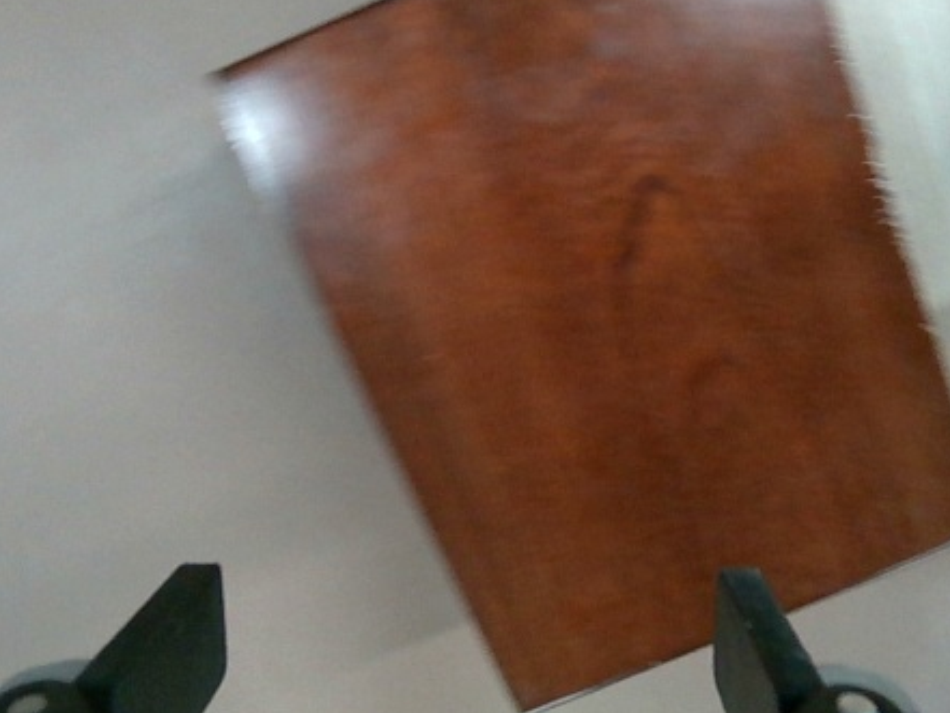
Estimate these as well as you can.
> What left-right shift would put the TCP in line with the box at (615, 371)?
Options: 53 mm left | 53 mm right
53 mm right
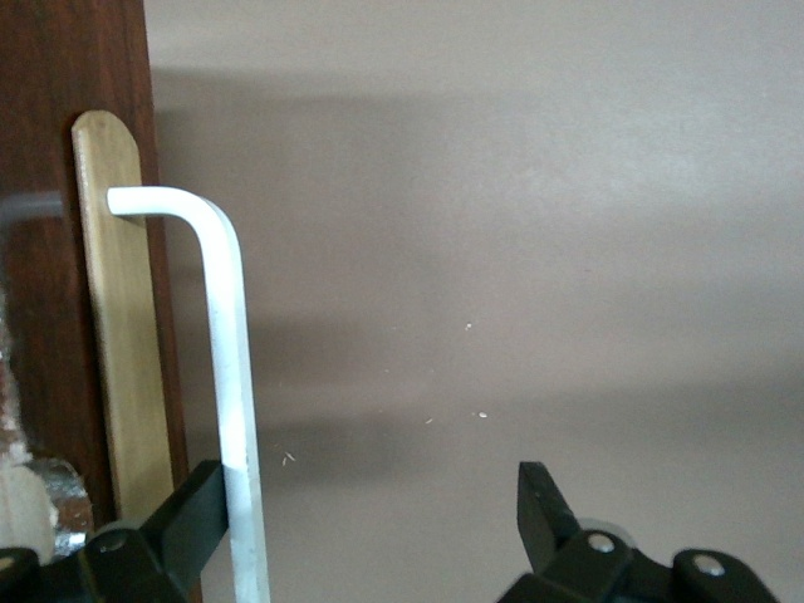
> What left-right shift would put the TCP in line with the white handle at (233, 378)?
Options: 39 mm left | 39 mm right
39 mm left
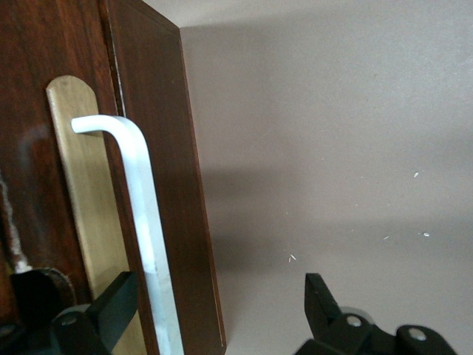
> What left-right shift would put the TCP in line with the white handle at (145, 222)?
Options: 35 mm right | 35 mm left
35 mm left
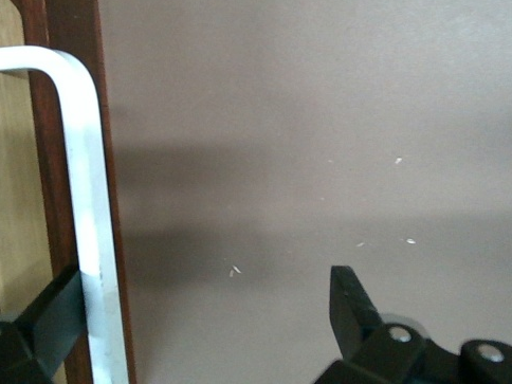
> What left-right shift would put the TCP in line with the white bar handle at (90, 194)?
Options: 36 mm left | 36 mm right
36 mm left
